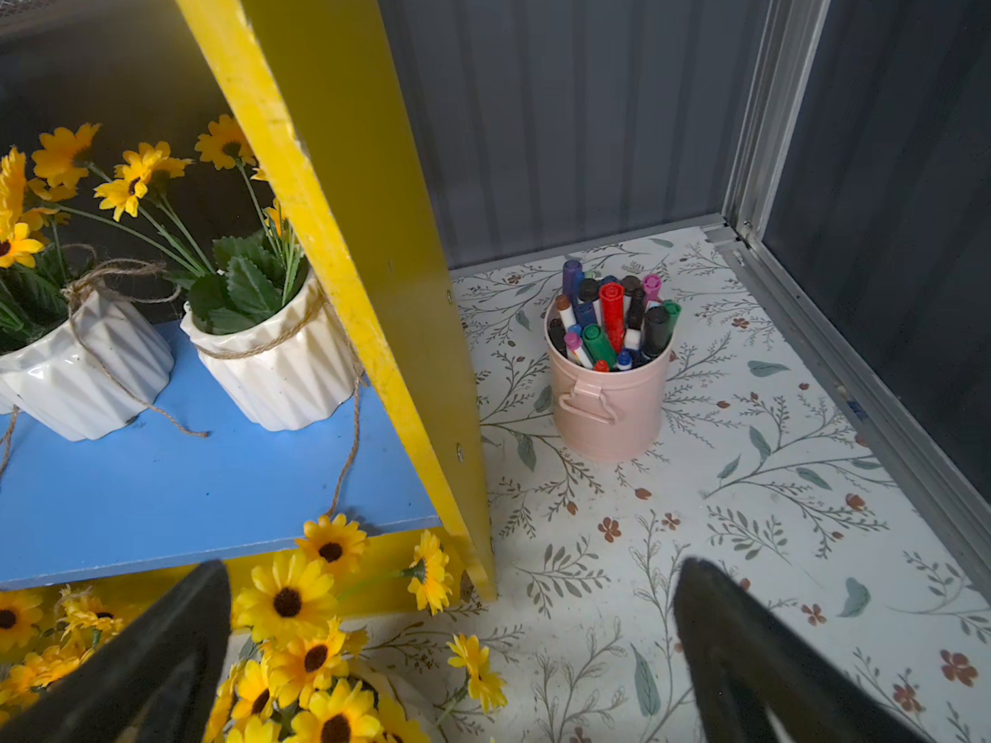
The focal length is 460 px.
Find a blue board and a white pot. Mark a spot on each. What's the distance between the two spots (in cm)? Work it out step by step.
Blue board: pixel (141, 499), depth ~ 29.5 cm
White pot: pixel (50, 377), depth ~ 29.7 cm
Gap in the image plane ~ 9.5 cm
Depth gap = 29.7 - 29.5 = 0.2 cm
Distance = sqrt(gap in the image plane**2 + depth gap**2) = sqrt(9.5**2 + 0.2**2) = 9.5 cm
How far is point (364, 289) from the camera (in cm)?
14.1
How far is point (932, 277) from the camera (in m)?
0.360
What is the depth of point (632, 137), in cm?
53.7
